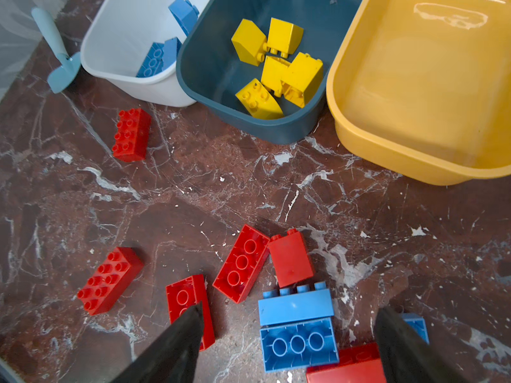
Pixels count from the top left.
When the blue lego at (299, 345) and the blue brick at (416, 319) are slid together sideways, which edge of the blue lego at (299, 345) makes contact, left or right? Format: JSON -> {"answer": "right"}
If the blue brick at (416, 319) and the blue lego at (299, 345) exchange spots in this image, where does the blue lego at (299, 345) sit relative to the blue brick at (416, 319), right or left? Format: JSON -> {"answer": "right"}
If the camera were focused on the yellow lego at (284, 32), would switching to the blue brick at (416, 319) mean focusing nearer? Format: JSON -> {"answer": "yes"}
